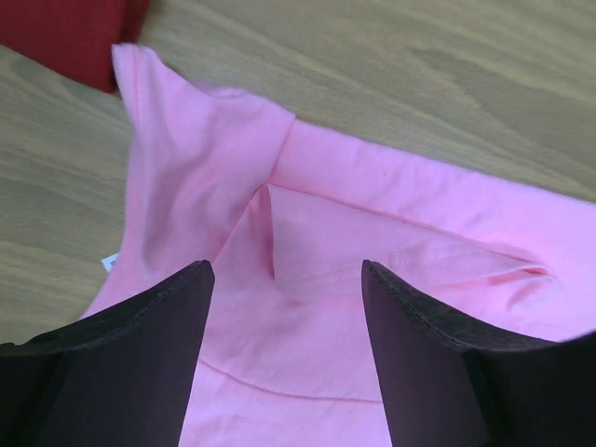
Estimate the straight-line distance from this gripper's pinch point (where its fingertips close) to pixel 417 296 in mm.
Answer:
61

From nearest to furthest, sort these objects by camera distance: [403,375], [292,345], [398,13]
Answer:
[403,375] → [398,13] → [292,345]

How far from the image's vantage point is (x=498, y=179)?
214 millimetres

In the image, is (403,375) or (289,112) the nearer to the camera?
(403,375)

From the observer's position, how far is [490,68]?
20.4 centimetres

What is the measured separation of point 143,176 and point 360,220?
12.2 centimetres

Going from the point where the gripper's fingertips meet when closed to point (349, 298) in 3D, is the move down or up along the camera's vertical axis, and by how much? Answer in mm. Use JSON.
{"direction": "down", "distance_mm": 25}

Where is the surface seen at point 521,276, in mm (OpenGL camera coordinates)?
(135, -29, -221)

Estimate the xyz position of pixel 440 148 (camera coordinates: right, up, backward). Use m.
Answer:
(0.081, 0.046, -0.210)

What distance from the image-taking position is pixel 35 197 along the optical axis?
19.2cm

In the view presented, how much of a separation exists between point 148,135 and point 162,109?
0.016 metres

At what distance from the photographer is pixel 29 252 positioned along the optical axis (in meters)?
0.197

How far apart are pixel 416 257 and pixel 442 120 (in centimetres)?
8.0

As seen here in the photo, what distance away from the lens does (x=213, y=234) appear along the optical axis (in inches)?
8.10

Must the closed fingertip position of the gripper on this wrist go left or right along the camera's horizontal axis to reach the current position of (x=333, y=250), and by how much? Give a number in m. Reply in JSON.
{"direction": "right", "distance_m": 0.025}

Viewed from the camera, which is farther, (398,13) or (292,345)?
(292,345)

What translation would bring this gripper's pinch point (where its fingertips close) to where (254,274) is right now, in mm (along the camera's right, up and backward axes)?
(-21, -10, -63)

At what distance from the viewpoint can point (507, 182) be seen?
21.4 centimetres

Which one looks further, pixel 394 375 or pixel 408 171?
pixel 408 171

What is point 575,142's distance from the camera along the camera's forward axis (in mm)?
218

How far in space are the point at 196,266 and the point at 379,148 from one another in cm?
12.4

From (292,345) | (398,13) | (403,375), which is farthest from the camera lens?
(292,345)

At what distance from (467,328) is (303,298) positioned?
144 mm

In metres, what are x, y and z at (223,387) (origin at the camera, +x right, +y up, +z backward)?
(-0.047, -0.098, -0.224)

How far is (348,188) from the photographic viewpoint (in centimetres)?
20.8

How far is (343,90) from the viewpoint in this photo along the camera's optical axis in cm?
19.8
